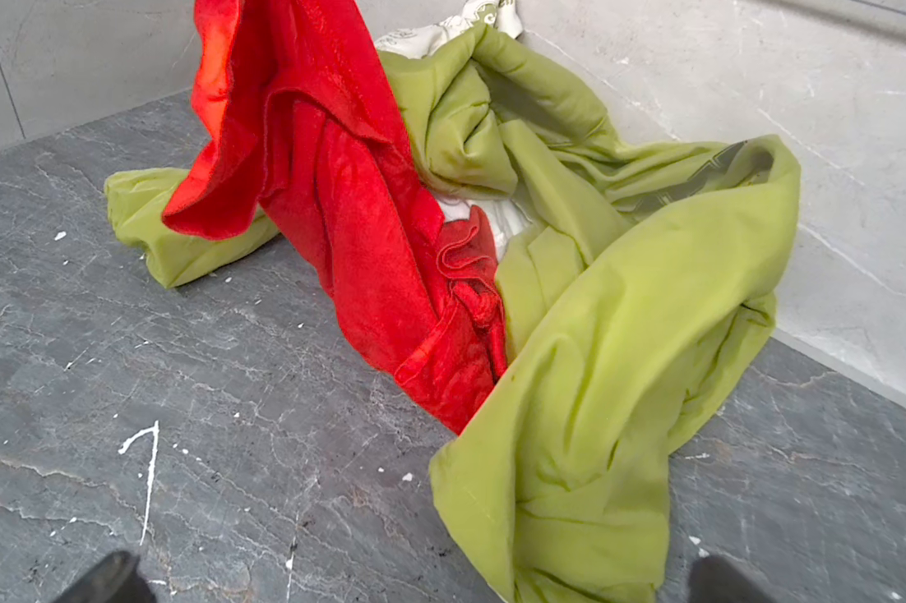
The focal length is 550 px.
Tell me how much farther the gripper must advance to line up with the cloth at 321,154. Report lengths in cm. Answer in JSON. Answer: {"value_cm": 17.6}
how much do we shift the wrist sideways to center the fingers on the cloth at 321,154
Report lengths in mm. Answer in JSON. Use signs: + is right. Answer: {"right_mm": -40}
